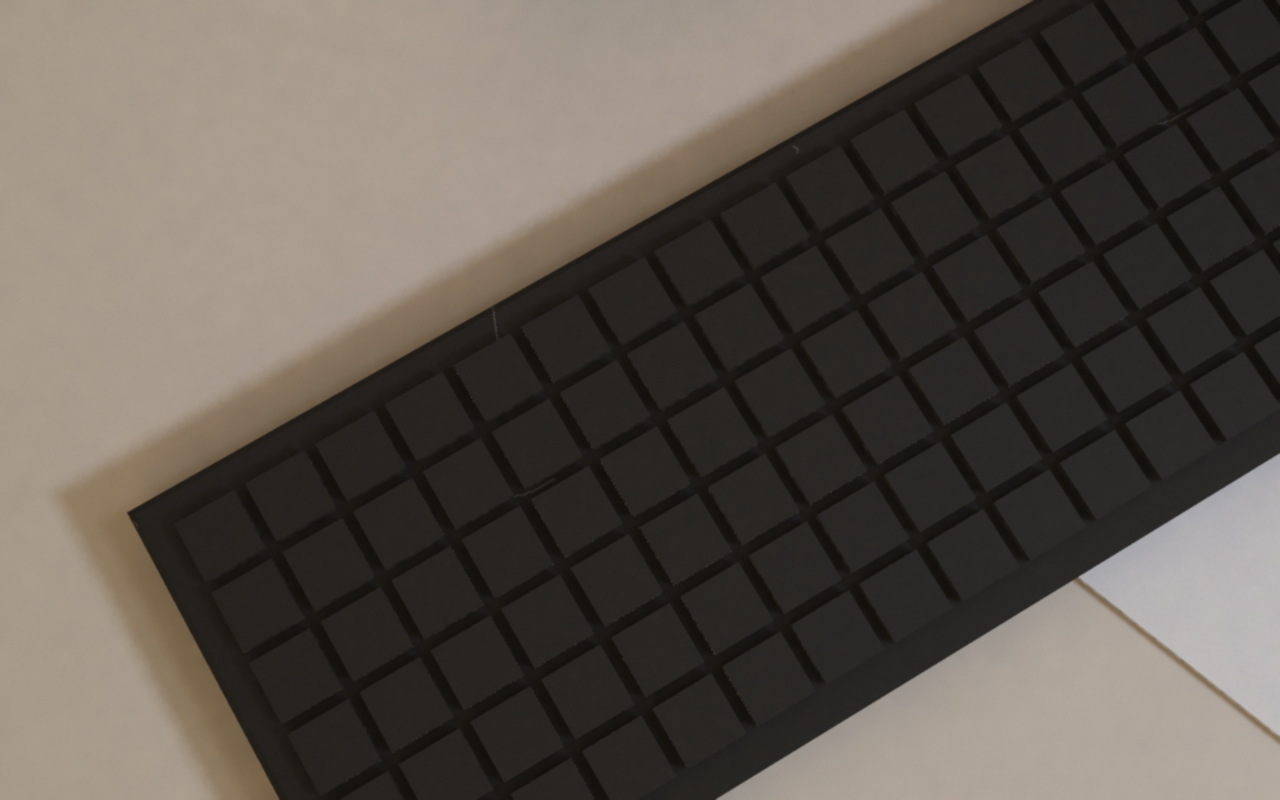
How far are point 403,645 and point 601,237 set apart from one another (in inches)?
4.59

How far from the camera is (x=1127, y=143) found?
0.39 m

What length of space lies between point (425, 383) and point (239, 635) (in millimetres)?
74

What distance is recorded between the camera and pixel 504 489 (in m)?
0.37

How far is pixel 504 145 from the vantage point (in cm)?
40.8

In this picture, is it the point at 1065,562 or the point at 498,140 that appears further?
the point at 498,140

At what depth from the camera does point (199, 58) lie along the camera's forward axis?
1.353 ft

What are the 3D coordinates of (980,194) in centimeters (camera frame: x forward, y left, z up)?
(38.7, -8.5, 5.1)

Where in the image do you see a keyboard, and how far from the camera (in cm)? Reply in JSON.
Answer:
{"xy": [768, 432], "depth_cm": 37.5}

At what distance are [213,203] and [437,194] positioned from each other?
0.06 meters

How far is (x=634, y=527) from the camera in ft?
1.23

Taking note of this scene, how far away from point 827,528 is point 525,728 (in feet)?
0.28

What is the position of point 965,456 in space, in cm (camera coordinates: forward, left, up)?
(37.4, -7.8, -1.4)

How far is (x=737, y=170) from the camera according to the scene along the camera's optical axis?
1.285 feet

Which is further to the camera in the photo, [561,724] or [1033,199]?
[1033,199]

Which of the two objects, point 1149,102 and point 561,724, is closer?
point 561,724

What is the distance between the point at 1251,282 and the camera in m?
0.38

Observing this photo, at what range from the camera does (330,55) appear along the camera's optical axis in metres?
0.41
